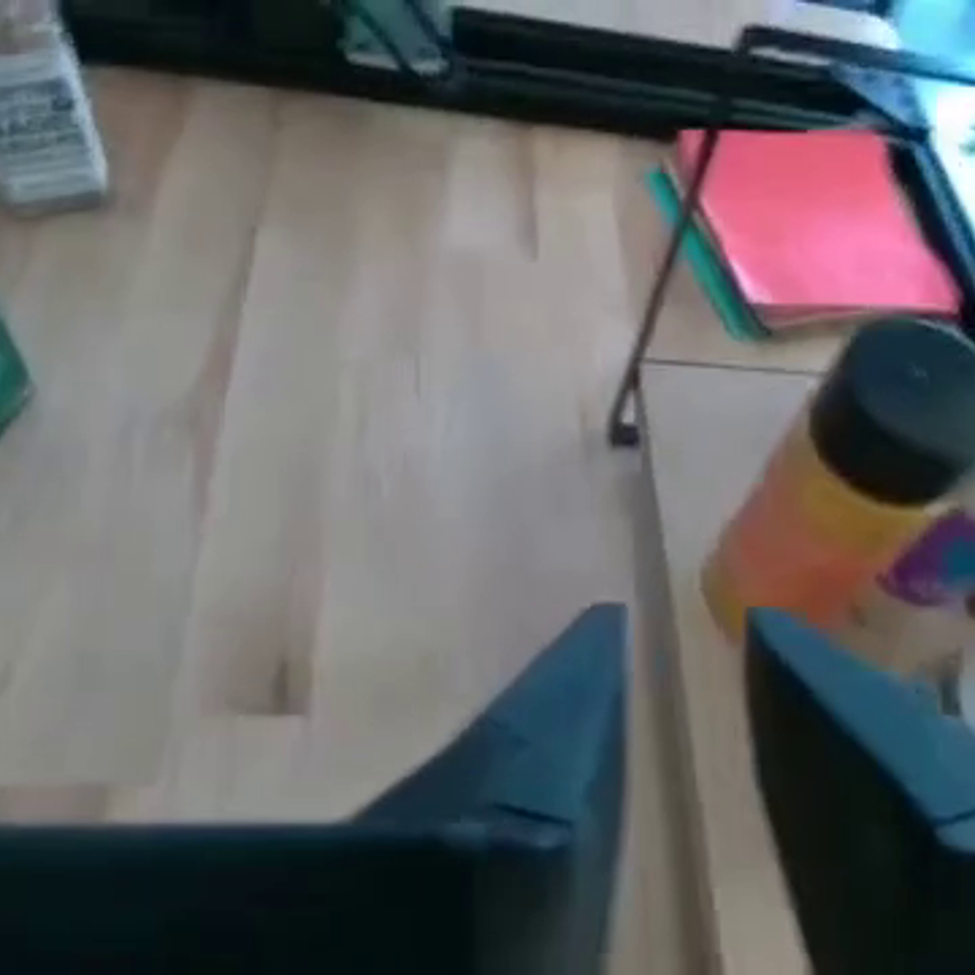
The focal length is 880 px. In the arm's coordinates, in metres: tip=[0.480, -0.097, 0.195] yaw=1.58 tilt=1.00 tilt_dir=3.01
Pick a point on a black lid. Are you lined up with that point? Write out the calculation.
Black lid: pixel (911, 418)
Spot straight below the gripper: (494, 923)
Error right in the image ≈ 0.072 m
Error up in the image ≈ 0.085 m
Image right, in the arm's axes = (cos(yaw), sin(yaw)) = (cos(1.58), sin(1.58)) = (-0.009, 1.000)
Image up, in the arm's axes = (-sin(yaw), cos(yaw)) = (-1.000, -0.009)
Move = error right × image right + error up × image up = 0.072 × (-0.009, 1.000) + 0.085 × (-1.000, -0.009) = (-0.086, 0.071) m
Goal = tip + move = (0.480, -0.097) + (-0.086, 0.071) = (0.394, -0.026) m
Length of the move = √((-0.086)² + 0.071²) = 0.112 m
Lined up (within 0.02 m)? 0.112 ≥ 0.02, so no
